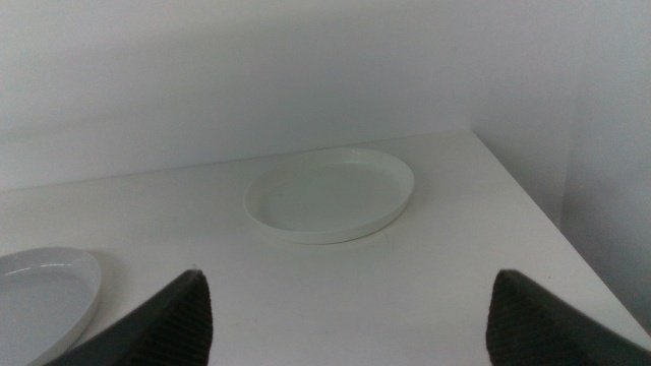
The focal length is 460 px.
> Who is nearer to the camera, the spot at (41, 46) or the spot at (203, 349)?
The spot at (203, 349)
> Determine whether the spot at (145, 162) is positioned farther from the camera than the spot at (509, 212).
Yes
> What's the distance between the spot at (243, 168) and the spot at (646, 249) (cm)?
47.8 centimeters
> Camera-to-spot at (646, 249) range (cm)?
49.9 centimeters
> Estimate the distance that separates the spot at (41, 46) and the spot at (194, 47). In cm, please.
18.6 centimeters
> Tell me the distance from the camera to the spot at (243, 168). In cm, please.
61.0 centimeters
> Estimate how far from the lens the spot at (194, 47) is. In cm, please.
57.3 centimeters
